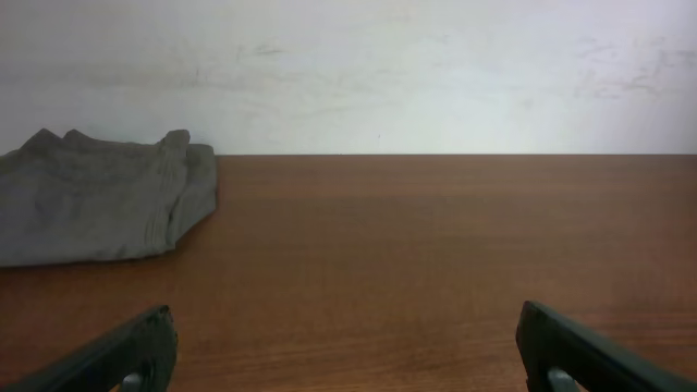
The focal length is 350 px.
I want to know how far the wall at (349, 65) is from the camera. (Unit: millimeters) A rough figure will do.
562 mm or so.
I'm checking: the spot at pixel (144, 184) further than 280 mm from the camera?
yes
If I'm looking through this camera, how far away is the spot at pixel (565, 124) (millimeters)? A rough figure will do.
Looks like 661 mm.
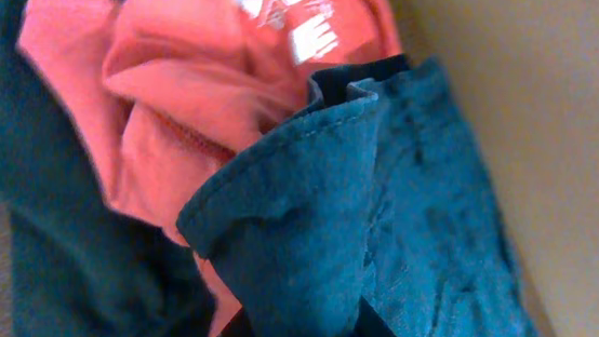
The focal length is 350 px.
I want to know how far the red white-printed T-shirt at (180, 102) is from the camera. (Unit: millimeters) A rough figure will do.
120 mm or so.
I'm checking: the spot at pixel (556, 205) further than 600 mm from the camera?
no
If I'm looking through this camera, how far away is the spot at pixel (544, 252) (millimeters)? A rough figure will do.
Looks like 328 mm.
